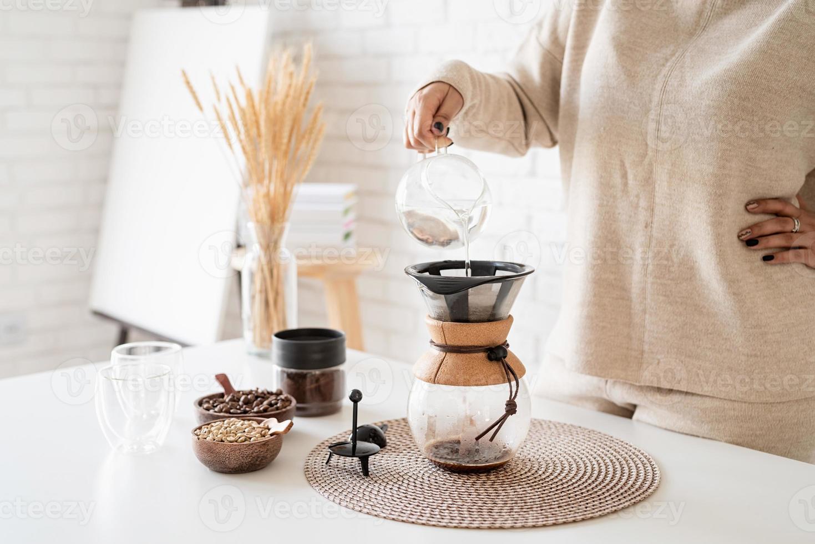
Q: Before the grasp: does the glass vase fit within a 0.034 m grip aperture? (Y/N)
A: N
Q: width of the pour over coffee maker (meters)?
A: roughly 0.11 m
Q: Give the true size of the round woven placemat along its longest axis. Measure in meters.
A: roughly 0.36 m
